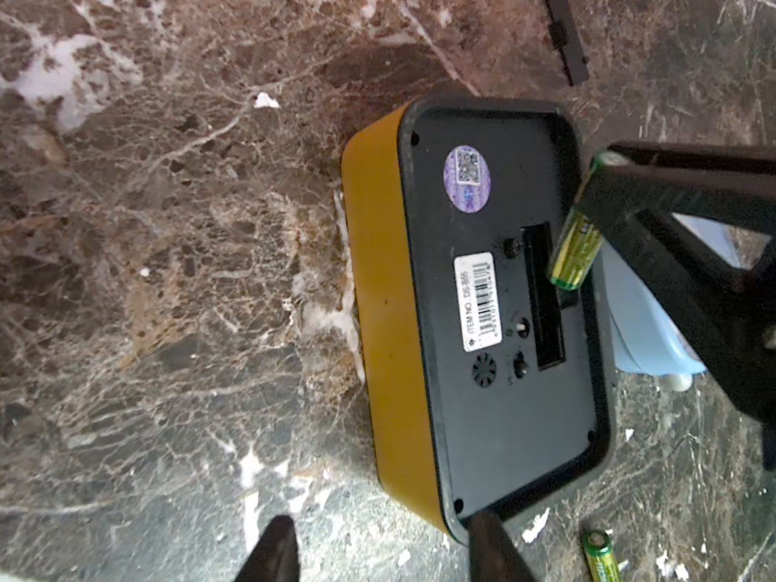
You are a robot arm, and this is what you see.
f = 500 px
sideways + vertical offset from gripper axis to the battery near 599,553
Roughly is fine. right: 4in, down: 6in
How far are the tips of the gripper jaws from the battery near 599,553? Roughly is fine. 8in
